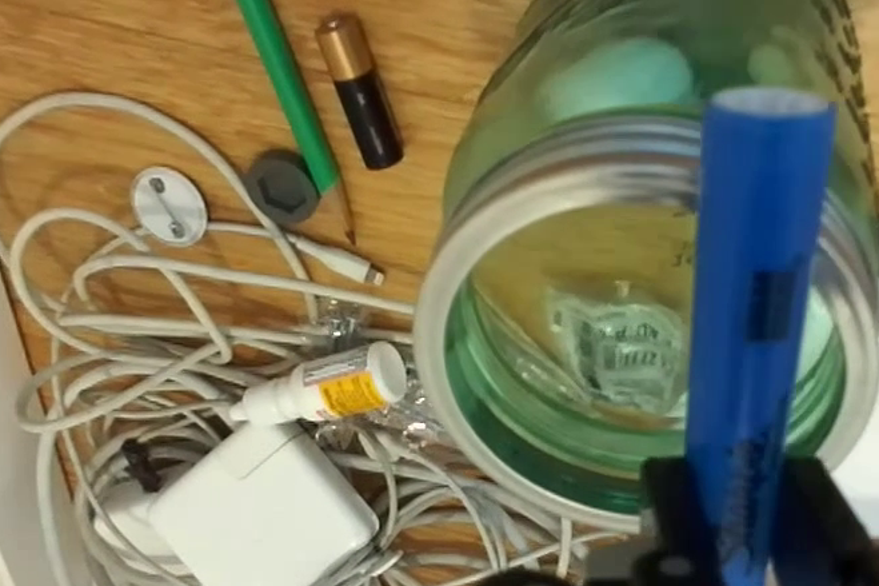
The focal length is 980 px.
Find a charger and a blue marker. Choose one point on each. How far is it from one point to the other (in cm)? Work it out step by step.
Charger: pixel (258, 515), depth ≈ 41.5 cm
Blue marker: pixel (767, 146), depth ≈ 12.9 cm
Difference in the image plane ≈ 17.3 cm
Depth difference = 41.5 - 12.9 = 28.6 cm
Straight-line distance = sqrt(difference in the image plane^2 + depth difference^2) = sqrt(17.3^2 + 28.6^2) = 33.4 cm
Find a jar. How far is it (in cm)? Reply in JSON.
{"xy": [678, 15], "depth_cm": 19.8}
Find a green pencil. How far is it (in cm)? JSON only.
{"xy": [299, 128], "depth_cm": 33.9}
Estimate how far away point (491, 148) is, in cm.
18.3
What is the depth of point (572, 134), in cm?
16.7
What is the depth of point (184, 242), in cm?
38.3
